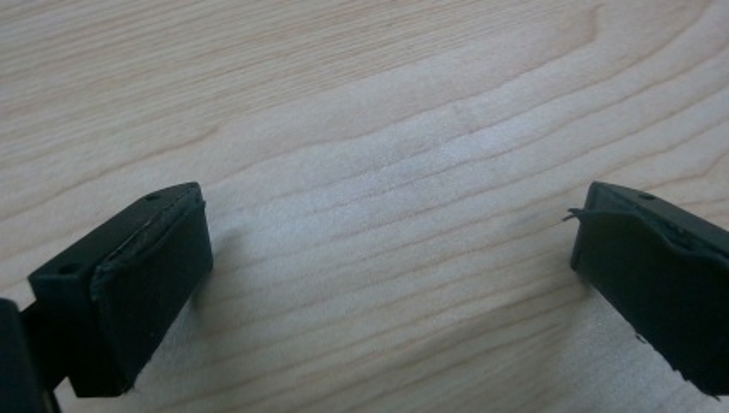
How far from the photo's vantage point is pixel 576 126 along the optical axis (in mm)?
110

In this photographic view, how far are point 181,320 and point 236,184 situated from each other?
0.123 feet

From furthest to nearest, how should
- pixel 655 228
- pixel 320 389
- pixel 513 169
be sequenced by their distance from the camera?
pixel 513 169
pixel 320 389
pixel 655 228

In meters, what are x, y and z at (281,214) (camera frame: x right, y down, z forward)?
(-0.022, 0.002, 0.100)

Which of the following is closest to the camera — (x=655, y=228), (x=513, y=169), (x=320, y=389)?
(x=655, y=228)

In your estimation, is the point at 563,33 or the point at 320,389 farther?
the point at 563,33

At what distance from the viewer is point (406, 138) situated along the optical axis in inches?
4.29

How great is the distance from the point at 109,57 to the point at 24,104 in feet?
0.09

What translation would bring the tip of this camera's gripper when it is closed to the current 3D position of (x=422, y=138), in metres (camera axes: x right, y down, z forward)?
(0.012, -0.015, 0.001)

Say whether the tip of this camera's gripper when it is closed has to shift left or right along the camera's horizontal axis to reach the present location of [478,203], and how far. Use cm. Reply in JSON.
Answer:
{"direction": "right", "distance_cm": 2.6}

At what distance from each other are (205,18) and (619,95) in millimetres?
138

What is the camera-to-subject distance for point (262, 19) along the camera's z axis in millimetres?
128

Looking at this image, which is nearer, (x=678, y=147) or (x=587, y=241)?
(x=587, y=241)

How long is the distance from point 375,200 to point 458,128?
3.4 cm

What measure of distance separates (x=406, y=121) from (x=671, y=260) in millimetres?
72

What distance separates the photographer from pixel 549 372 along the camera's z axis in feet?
0.28

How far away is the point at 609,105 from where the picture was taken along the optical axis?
0.371ft

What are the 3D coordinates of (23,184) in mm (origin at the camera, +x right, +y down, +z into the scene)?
(-96, -6, 104)

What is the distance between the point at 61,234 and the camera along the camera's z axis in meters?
0.10

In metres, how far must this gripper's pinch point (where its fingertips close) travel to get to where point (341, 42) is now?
0.05

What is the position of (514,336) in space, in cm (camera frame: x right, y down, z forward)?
(3.5, 3.1, 8.8)

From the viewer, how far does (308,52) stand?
122 mm

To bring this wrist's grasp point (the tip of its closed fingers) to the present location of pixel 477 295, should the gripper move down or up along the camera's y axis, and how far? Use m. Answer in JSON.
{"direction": "down", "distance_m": 0.026}

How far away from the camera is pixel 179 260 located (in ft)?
0.24

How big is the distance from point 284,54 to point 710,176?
13.1 centimetres

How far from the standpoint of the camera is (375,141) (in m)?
0.11

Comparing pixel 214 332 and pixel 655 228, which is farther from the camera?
pixel 214 332
